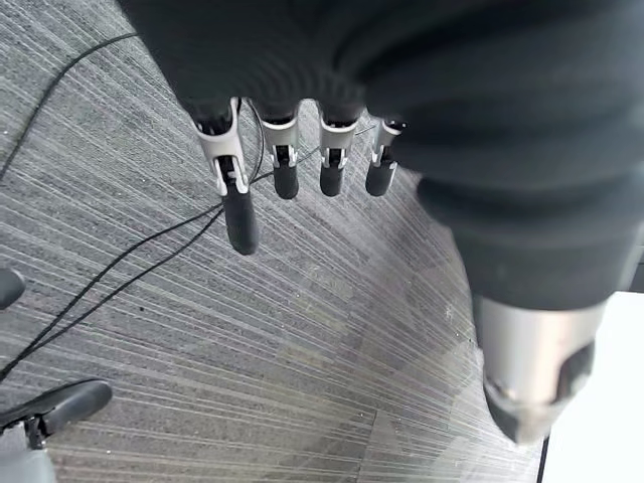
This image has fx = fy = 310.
Prompt: depth of pixel (463, 455)
Response: 1627 mm

Prompt: What's the camera's distance to pixel (396, 204)?
Response: 1181 mm

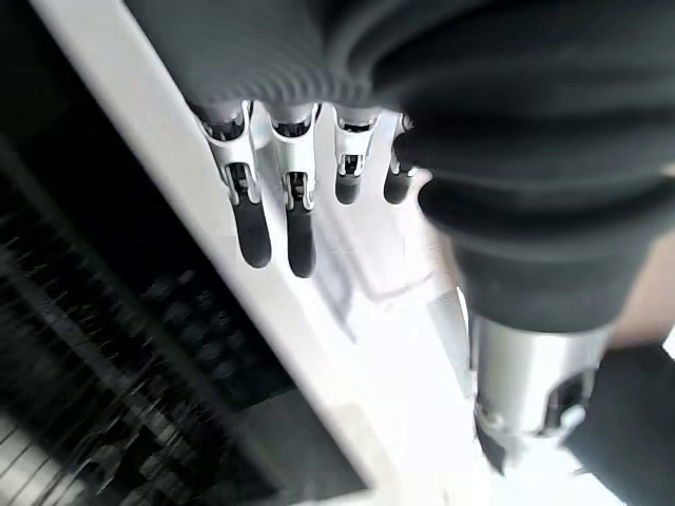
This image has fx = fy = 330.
Prompt: depth of pixel (284, 41)
Response: 56 mm

Prompt: What's the camera's distance to pixel (150, 95)?
Response: 203 mm

